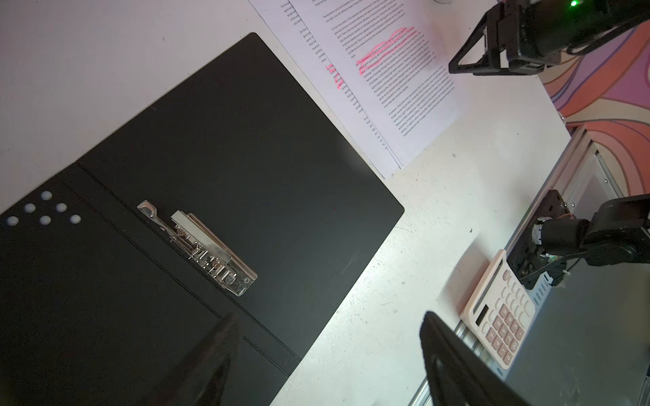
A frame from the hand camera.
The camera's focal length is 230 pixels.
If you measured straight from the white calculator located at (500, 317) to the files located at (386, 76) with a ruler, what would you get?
39.5 centimeters
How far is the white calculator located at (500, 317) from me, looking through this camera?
35.7 centimeters
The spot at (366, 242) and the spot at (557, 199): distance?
43.8 centimeters
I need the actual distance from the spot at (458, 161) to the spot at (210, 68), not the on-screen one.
39.2 centimeters
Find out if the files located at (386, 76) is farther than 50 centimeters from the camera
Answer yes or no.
No
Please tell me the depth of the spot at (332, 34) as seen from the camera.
32.9 centimeters
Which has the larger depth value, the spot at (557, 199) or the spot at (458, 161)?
The spot at (557, 199)
